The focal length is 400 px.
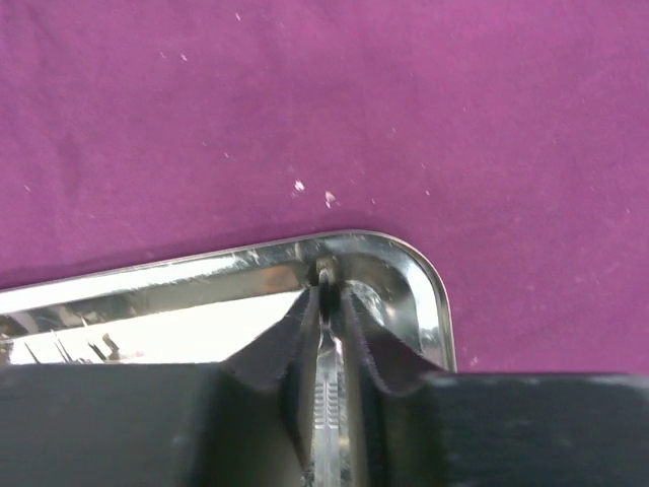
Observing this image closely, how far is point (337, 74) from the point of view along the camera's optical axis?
0.131 meters

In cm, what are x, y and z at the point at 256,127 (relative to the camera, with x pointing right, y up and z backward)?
(-2.6, 4.2, -13.5)

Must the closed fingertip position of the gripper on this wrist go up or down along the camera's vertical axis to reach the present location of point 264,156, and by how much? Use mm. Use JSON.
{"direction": "up", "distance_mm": 50}

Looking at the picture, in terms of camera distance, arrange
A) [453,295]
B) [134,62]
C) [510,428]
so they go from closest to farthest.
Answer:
[510,428] < [134,62] < [453,295]

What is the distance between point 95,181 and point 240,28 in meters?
0.072

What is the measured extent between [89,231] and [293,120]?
0.276 ft

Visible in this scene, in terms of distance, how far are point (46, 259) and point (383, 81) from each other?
0.137 m

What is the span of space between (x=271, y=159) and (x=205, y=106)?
0.028 meters

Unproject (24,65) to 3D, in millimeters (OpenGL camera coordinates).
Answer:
(-101, 60, -129)

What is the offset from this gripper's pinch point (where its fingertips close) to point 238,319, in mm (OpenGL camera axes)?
(-34, -8, -2)

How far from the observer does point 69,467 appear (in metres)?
0.029

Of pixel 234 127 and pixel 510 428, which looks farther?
pixel 234 127

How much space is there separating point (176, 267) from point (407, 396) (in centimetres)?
11.9

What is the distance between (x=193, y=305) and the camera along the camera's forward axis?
0.150 meters

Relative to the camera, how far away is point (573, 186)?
141 mm

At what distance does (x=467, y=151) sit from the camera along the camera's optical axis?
0.138 m

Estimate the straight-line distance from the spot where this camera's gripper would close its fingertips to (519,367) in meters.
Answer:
0.082

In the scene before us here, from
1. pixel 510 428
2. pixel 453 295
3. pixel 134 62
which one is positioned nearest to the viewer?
pixel 510 428

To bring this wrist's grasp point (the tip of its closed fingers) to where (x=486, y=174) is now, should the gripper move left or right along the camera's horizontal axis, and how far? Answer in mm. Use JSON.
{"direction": "right", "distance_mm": 55}

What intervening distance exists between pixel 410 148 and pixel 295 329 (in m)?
0.074

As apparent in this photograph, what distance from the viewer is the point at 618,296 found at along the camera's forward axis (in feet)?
0.498

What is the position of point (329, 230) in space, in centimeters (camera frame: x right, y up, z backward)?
(-0.1, 0.7, -14.4)

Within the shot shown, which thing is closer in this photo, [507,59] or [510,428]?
[510,428]

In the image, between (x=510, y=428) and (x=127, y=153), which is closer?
(x=510, y=428)

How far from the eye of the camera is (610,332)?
155 mm

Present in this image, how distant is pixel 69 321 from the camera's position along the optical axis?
0.151 meters

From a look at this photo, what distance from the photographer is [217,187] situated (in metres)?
0.140
